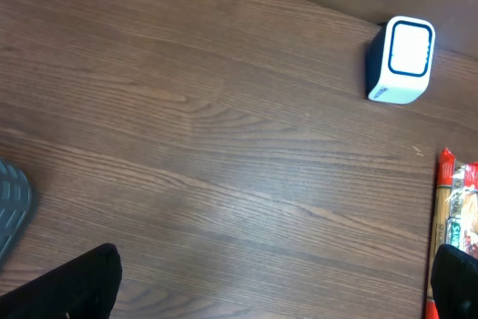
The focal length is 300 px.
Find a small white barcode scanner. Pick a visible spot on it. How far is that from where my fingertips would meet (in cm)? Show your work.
Where the fingertips would meet: at (269, 261), depth ≈ 9.5 cm
Small white barcode scanner: at (399, 59), depth ≈ 47.7 cm
Ahead = object depth - fingertip depth = 47.7 - 9.5 = 38.2 cm
Right of the fingertips ≈ 20.7 cm
Down from the fingertips ≈ -19.1 cm
Distance = √(ahead² + right² + down²) = √(38.2² + 20.7² + (-19.1)²) = 47.5 cm
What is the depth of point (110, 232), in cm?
40.4
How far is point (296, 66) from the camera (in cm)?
51.8
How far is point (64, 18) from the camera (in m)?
0.458
